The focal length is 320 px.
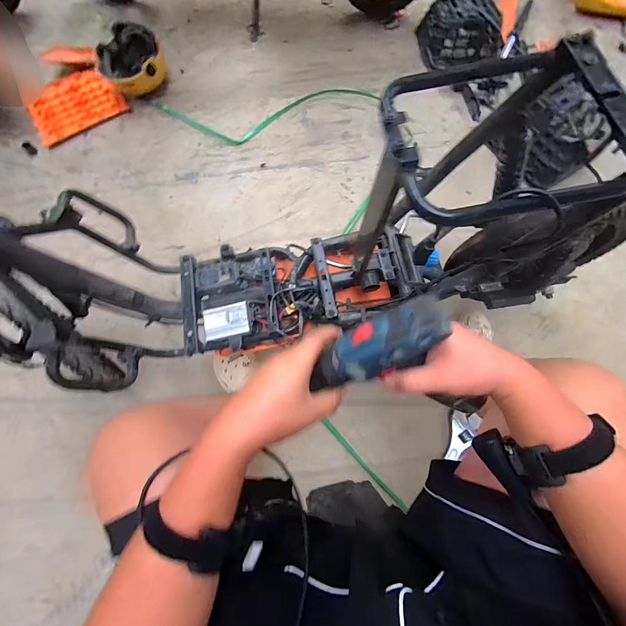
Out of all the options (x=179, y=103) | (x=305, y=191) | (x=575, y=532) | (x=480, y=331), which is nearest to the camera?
(x=575, y=532)

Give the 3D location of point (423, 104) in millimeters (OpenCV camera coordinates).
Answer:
(413, -781, 1184)

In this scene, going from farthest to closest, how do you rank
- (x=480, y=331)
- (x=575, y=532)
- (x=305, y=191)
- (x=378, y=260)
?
(x=305, y=191), (x=480, y=331), (x=378, y=260), (x=575, y=532)

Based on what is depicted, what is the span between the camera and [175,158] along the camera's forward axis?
114.0 cm

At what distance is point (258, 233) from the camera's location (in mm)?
1045

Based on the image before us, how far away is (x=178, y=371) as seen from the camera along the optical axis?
2.916 ft

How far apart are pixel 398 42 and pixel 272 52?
53.0cm

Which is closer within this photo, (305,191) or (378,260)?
(378,260)

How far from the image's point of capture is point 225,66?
4.306ft

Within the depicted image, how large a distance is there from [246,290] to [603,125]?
0.63m

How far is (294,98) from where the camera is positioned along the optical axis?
4.027 ft

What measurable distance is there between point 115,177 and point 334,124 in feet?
2.69

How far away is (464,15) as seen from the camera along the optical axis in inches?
48.19

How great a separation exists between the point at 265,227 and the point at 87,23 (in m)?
1.35

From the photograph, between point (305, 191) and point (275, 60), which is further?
point (275, 60)

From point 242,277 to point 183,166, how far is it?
26.64 inches

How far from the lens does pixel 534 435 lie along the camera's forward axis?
0.986 ft

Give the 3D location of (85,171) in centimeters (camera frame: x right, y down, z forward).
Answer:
(-82.5, -51.5, 114.9)

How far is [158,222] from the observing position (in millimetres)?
1054

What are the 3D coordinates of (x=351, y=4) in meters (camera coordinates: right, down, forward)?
(0.165, -1.337, 1.373)

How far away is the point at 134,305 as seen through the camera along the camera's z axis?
607mm

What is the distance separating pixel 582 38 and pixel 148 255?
42.56 inches

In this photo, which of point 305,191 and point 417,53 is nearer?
point 305,191
